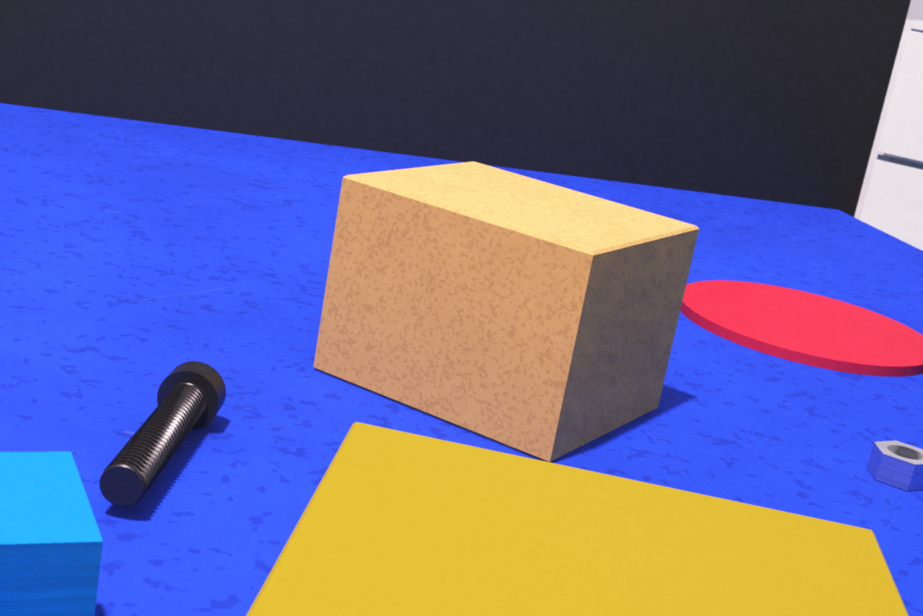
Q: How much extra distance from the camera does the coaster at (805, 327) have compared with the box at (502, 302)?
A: 172 millimeters.
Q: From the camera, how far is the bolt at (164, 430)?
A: 311 millimeters.
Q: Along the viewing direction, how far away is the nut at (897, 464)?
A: 392 millimeters.
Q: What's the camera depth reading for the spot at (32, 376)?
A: 359 millimeters.
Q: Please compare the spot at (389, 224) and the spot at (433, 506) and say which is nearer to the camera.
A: The spot at (433, 506).
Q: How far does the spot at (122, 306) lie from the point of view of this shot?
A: 426 millimeters.
